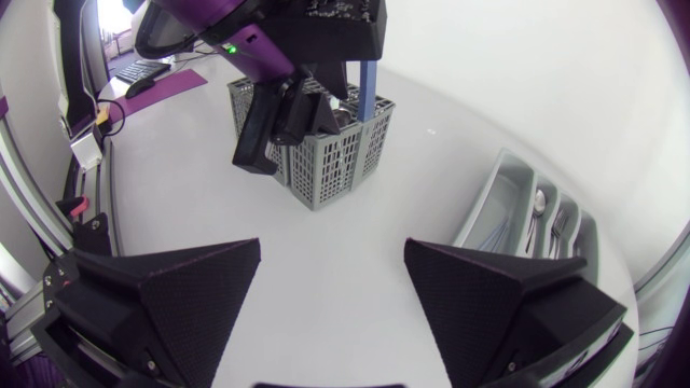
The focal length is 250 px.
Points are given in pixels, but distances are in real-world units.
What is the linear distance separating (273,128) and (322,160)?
0.386 feet

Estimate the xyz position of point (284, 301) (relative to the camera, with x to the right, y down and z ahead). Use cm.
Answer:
(-5.4, 12.6, 23.3)

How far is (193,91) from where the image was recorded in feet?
1.966

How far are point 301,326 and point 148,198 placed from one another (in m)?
0.302

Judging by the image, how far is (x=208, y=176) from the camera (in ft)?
1.165

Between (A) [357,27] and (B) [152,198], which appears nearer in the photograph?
(A) [357,27]

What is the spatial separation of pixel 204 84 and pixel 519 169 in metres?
0.849

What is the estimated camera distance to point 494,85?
1.874 ft

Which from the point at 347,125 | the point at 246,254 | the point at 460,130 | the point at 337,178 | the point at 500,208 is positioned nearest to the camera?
the point at 246,254

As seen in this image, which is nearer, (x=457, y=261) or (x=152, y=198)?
(x=457, y=261)

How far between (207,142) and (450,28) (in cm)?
73.0

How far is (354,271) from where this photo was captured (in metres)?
0.267

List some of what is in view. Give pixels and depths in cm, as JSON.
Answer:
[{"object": "organizer", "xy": [491, 210], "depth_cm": 35.2}, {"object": "spoon", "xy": [538, 203], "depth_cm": 34.5}, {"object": "basket", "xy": [322, 156], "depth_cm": 26.0}]

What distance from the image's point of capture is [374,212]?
33.3 centimetres

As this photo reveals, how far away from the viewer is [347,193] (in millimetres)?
355

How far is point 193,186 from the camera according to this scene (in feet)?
1.102

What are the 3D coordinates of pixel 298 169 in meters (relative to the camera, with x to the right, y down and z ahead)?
(-0.045, -0.015, 0.296)

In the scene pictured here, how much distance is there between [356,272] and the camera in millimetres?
266
